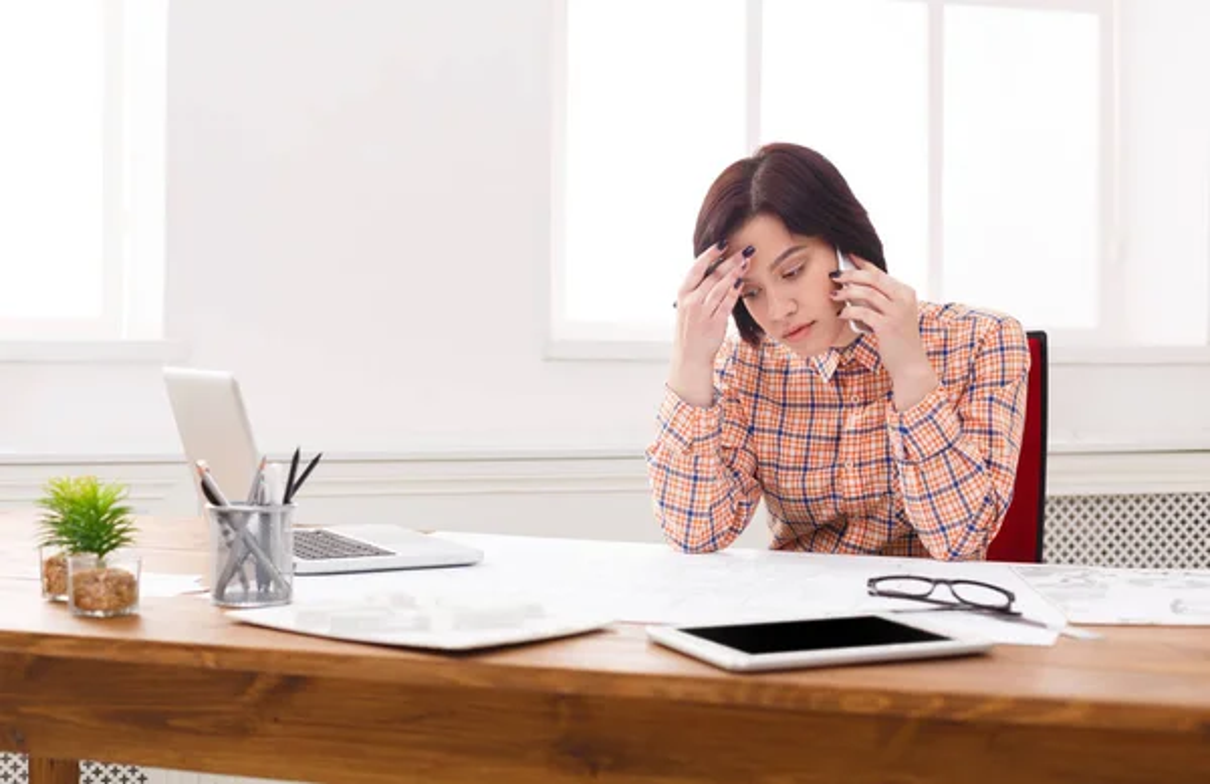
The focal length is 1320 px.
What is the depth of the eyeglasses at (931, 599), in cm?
129.0
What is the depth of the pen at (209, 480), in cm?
115.8
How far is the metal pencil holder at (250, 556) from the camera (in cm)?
118.8
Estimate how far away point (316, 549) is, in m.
1.540
